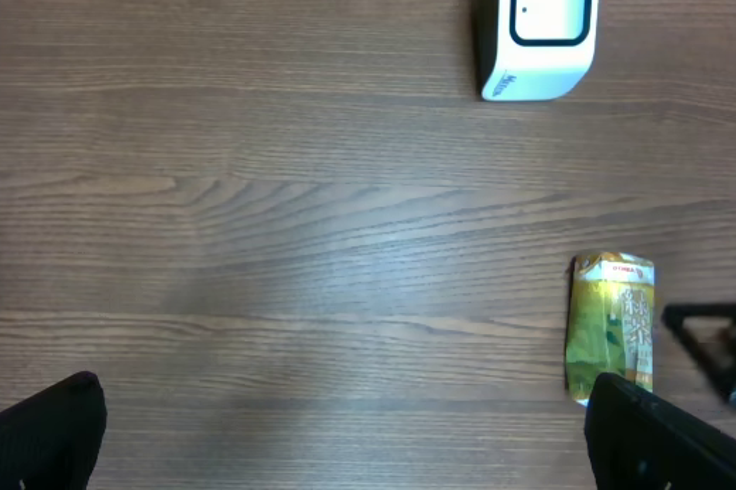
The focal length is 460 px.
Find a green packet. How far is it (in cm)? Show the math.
Position in the image: (610, 312)
Opposite edges: (568, 327), (650, 329)
Size in pixels = √((650 - 568)² + (329 - 327)²) = 82 px
Real size ≈ 6.8 cm
Distance from the camera = focal length · real size / size in pixels = 460 · 6.8 / 82 = 38.1 cm
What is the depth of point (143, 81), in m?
0.43
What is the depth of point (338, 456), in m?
0.39
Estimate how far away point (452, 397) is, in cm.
40.7
